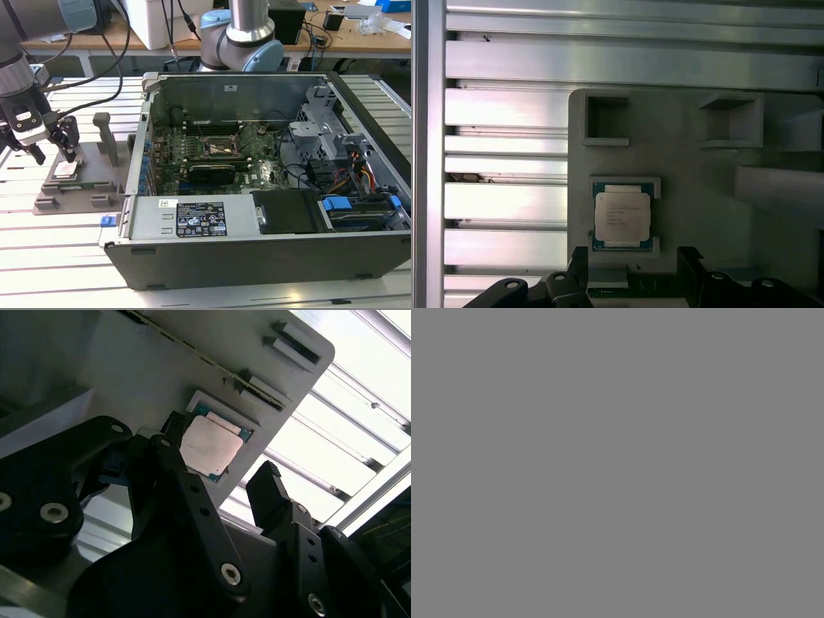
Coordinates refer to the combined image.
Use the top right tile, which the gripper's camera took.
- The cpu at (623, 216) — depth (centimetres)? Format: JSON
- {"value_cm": 19.7}
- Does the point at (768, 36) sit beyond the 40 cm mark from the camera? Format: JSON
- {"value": false}
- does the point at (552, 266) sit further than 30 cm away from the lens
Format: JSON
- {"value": false}
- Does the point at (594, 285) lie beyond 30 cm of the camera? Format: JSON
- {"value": false}
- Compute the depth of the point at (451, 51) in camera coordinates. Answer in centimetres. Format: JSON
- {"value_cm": 21.1}
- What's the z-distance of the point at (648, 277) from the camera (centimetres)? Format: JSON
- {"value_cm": 21.1}
